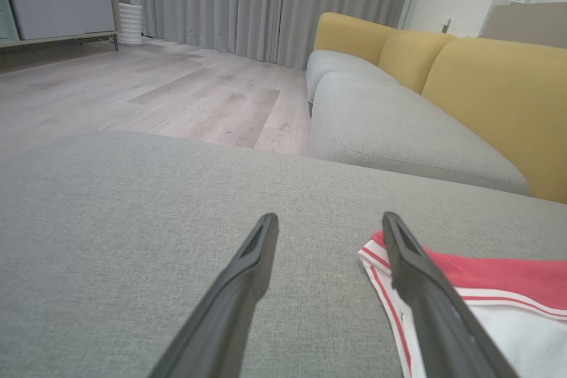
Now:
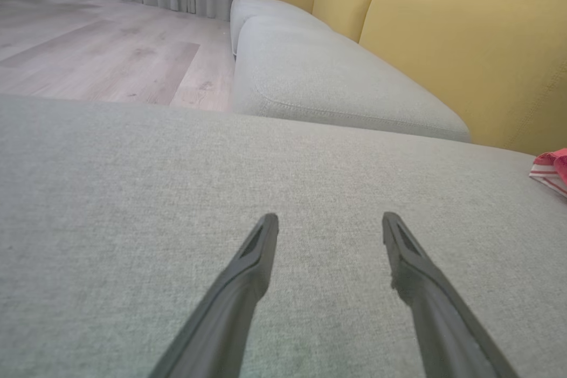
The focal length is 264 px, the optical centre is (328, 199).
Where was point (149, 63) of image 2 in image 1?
[241, 106]
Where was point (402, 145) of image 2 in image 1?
[461, 195]
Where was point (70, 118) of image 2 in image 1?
[239, 161]
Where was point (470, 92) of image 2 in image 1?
[530, 147]
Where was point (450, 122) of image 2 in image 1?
[508, 174]
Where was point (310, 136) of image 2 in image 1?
[389, 183]
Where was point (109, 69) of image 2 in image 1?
[211, 110]
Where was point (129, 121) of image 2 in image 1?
[273, 166]
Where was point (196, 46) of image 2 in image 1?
[277, 92]
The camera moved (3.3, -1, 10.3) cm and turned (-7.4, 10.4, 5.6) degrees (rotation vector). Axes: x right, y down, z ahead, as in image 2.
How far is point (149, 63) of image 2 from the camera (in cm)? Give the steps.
Same point in image 1: (241, 106)
Lens distortion: too large to triangulate
Estimated depth: about 134.6 cm
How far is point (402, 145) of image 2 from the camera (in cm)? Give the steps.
Same point in image 1: (461, 195)
Lens distortion: small
Without the rotation = (461, 195) rotated by (7.4, -10.4, -5.6) degrees = (404, 152)
Parallax in y = 152 - 145 = 7 px, too small to triangulate
Estimated depth: about 33.2 cm
